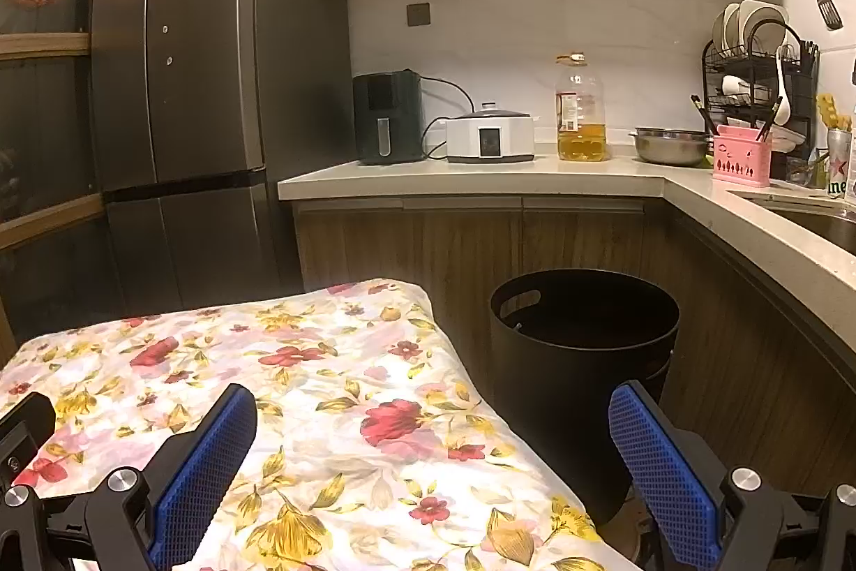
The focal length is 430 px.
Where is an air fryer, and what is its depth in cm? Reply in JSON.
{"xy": [389, 119], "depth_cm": 127.9}
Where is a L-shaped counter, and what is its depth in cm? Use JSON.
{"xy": [748, 227], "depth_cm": 45.1}
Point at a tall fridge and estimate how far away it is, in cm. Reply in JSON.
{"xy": [204, 94], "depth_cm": 93.2}
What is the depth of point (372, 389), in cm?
46.1
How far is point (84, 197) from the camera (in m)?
1.13
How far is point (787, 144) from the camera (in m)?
0.86
